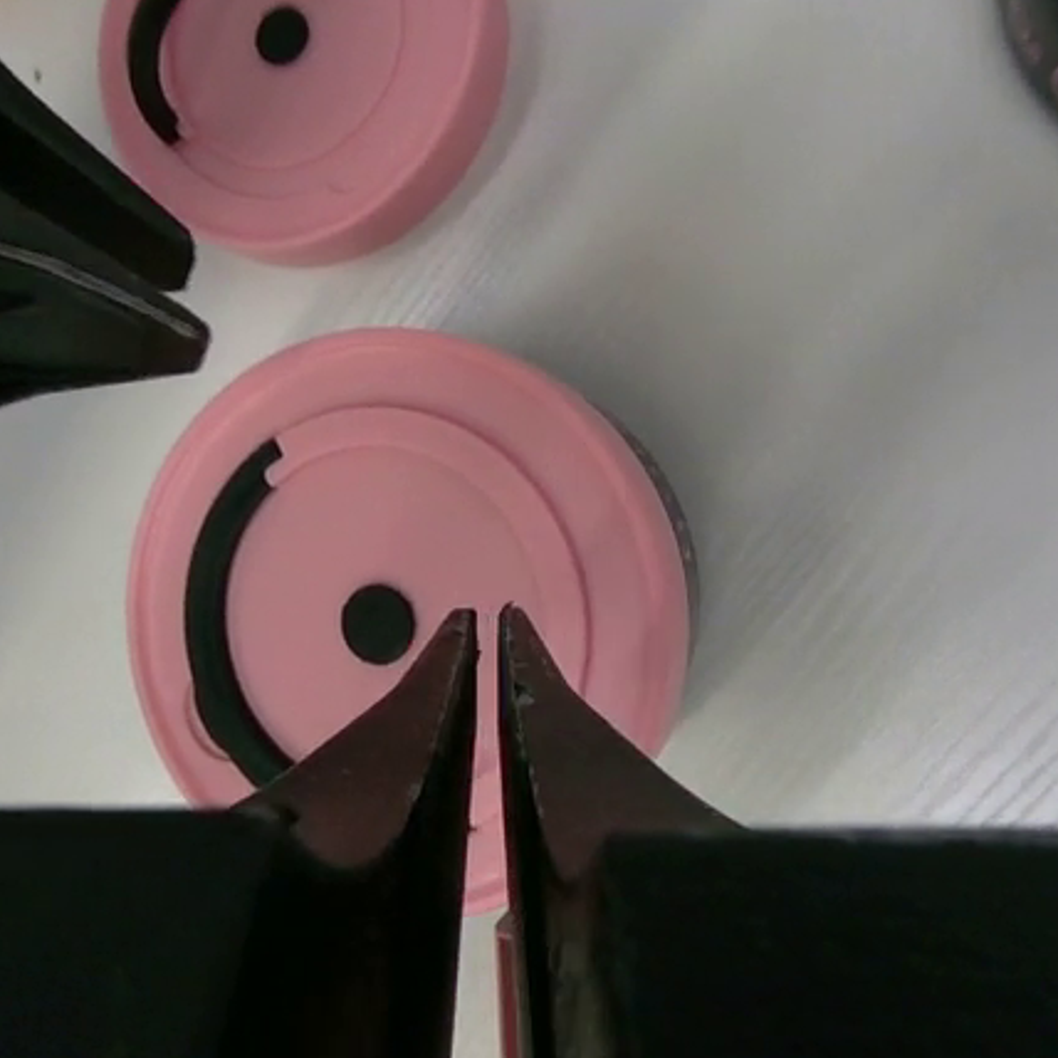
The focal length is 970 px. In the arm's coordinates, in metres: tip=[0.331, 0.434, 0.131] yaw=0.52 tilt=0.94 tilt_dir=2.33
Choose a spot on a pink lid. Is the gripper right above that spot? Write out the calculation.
Pink lid: pixel (384, 480)
Going straight down, the gripper lands at: (547, 602)
Error right in the image: about -0.035 m
Error up in the image: about 0.023 m
Image right, in the arm's axes = (cos(yaw), sin(yaw)) = (cos(0.52), sin(0.52)) = (0.868, 0.497)
Image up, in the arm's axes = (-sin(yaw), cos(yaw)) = (-0.497, 0.868)
Move = error right * image right + error up * image up = -0.035 * (0.868, 0.497) + 0.023 * (-0.497, 0.868) = (-0.042, 0.003) m
Target = tip + move = (0.331, 0.434) + (-0.042, 0.003) = (0.289, 0.437) m
Distance to move = sqrt((-0.042)^2 + 0.003^2) = 0.042 m
Lined up (within 0.02 m)? 0.042 >= 0.02, so no
